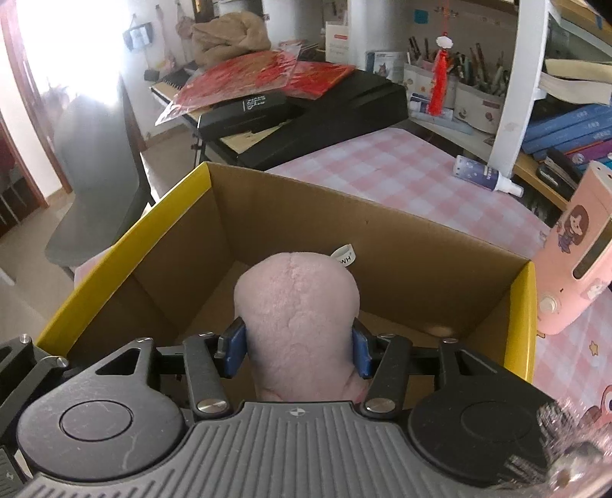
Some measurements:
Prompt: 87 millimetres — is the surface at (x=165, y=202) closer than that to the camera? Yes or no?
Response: No.

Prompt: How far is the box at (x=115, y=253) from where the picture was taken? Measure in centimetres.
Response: 15.0 centimetres.

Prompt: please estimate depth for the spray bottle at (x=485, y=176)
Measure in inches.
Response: 13.1 inches.

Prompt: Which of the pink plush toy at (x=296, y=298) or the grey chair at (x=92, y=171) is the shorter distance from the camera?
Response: The pink plush toy.

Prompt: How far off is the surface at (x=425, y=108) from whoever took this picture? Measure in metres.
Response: 0.488 metres.

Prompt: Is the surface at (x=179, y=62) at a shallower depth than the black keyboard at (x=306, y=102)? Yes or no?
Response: No.

